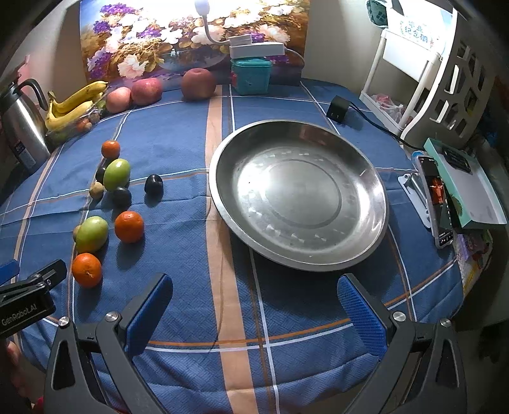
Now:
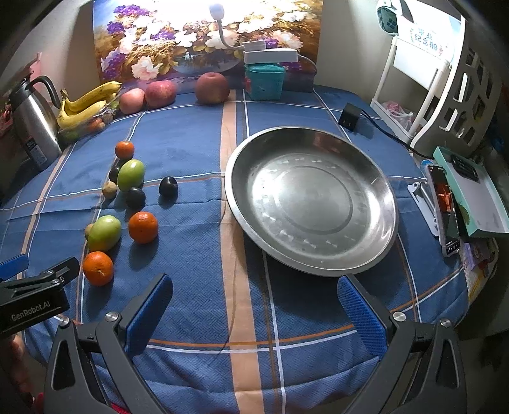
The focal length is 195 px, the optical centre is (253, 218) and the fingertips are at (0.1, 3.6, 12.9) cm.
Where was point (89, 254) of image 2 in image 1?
[78, 256]
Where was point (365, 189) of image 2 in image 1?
[354, 181]
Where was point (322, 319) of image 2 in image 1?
[313, 315]
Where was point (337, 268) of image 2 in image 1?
[326, 262]
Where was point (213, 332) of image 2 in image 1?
[202, 331]
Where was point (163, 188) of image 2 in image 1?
[149, 186]
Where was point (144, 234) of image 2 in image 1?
[130, 233]
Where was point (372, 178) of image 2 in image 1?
[360, 170]
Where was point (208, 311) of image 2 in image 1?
[196, 310]
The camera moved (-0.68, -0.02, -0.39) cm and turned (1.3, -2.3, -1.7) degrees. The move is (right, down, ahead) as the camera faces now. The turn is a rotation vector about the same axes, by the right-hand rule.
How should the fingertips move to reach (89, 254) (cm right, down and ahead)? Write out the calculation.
Match in image 1: (78, 256)
Lens distortion: too large to triangulate
Depth by eye ≈ 16.1 cm
Right of the camera ≈ -18.6 cm
Down from the camera ≈ 4.1 cm
Offset = (right, down, depth) - fingertips = (-18.6, 4.1, 16.1) - (0.1, 3.6, 12.9) = (-18.7, 0.5, 3.2) cm
Between the fingers? no
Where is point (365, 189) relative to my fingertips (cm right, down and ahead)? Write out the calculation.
Match in image 1: (354, 181)
Lens distortion: too large to triangulate
Depth by eye ≈ 26.3 cm
Right of the camera ≈ 17.3 cm
Down from the camera ≈ -4.6 cm
Offset = (right, down, depth) - fingertips = (17.3, -4.6, 26.3) - (0.1, 3.6, 12.9) = (17.2, -8.2, 13.4) cm
Between the fingers? no
